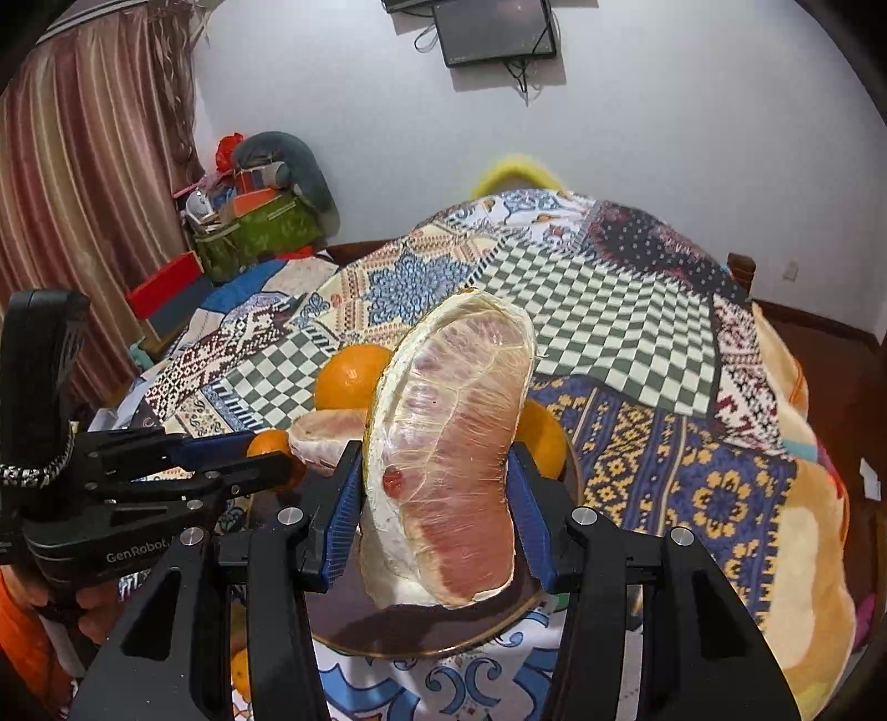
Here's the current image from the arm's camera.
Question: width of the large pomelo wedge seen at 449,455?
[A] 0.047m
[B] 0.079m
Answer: [A] 0.047m

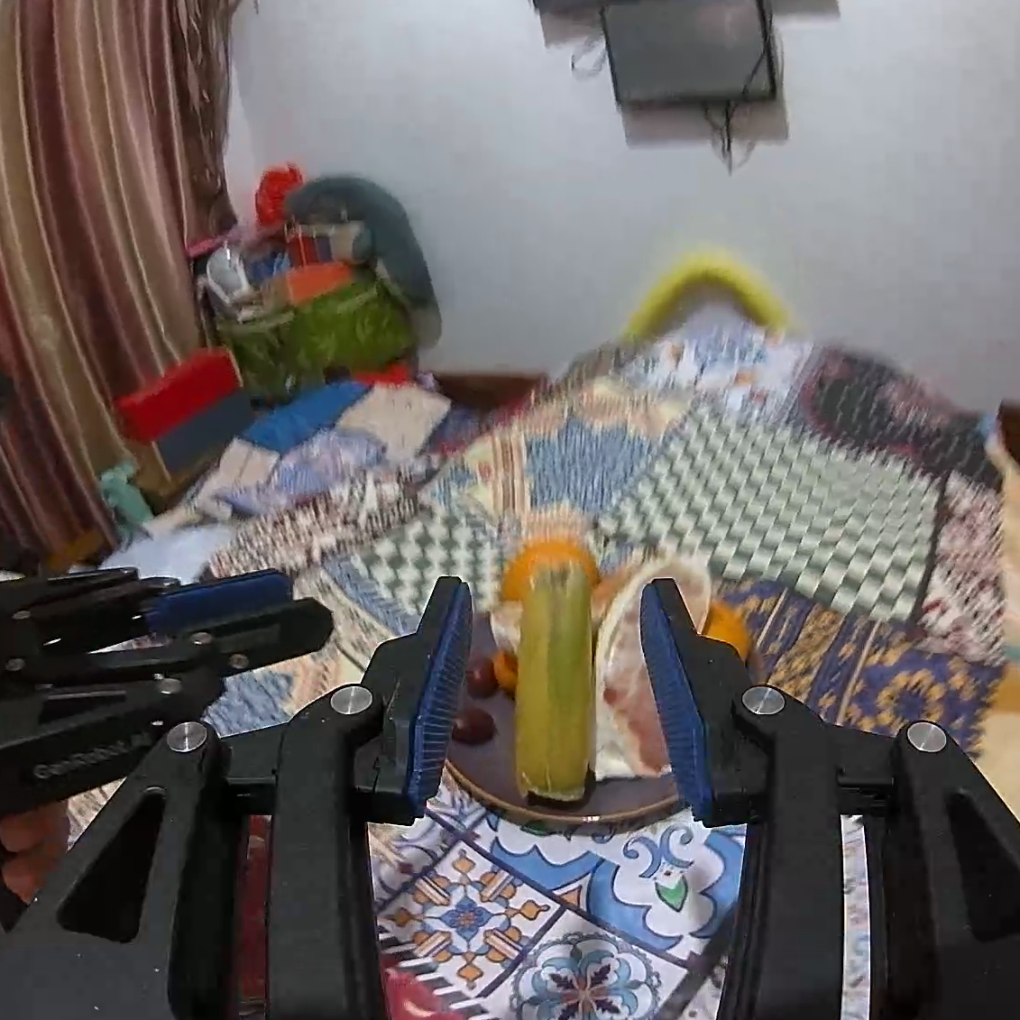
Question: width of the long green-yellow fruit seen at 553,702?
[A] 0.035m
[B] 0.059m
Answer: [A] 0.035m

